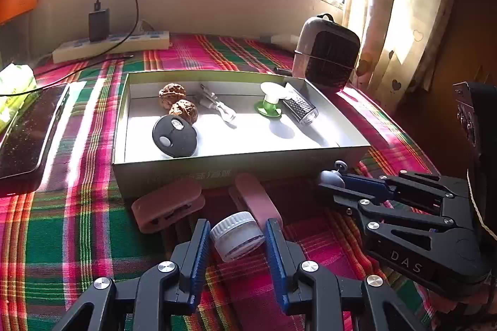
What's the grasp width for the small white jar at [237, 235]?
=> The span of the small white jar at [237, 235] from edge to edge is 2.6cm.
What distance separates the small white jar at [237, 235] from the camera?
=> The small white jar at [237, 235] has a depth from the camera of 11.0cm.
